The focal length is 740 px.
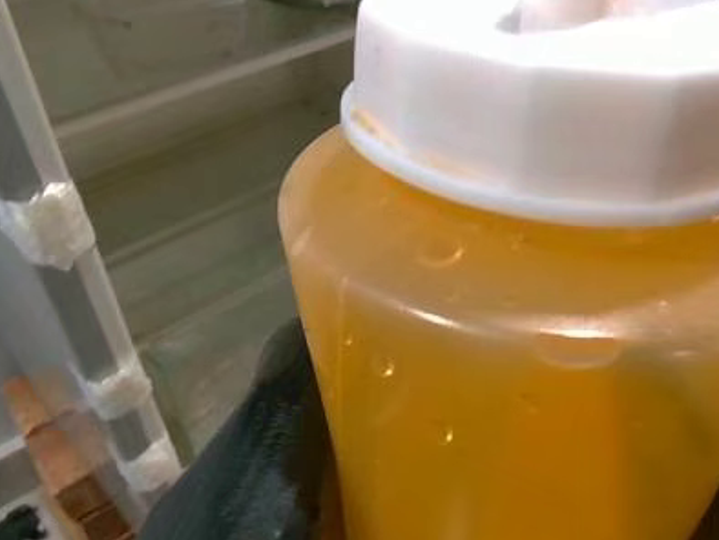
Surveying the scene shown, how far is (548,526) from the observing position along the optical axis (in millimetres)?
60

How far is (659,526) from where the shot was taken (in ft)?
0.202

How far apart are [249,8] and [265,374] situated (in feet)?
1.750

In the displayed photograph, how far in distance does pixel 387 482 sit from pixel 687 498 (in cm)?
2.6

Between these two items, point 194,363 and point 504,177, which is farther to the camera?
point 194,363

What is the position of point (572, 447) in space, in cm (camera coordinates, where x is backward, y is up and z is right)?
(-5.6, -1.4, 1.7)

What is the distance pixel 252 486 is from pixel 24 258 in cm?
38.2

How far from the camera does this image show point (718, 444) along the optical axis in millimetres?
58

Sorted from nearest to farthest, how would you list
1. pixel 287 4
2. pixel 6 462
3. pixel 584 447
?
pixel 584 447, pixel 287 4, pixel 6 462

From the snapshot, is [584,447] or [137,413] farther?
[137,413]

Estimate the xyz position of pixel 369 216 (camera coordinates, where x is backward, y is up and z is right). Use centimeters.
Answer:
(-6.2, 0.4, 0.1)

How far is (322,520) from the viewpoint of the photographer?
2.45 inches

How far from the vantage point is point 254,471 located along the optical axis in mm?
61

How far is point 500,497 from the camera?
0.195ft

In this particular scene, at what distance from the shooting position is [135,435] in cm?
51.0

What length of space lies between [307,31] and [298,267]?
1.766 ft

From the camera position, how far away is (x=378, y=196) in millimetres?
63

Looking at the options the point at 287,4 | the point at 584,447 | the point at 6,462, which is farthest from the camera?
the point at 6,462

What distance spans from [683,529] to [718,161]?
0.033 metres

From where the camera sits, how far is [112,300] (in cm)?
45.6

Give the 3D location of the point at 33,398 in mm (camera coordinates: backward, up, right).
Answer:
(-903, -151, -378)

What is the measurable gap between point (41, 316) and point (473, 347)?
43.4 centimetres

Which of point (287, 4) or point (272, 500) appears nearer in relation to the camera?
point (272, 500)
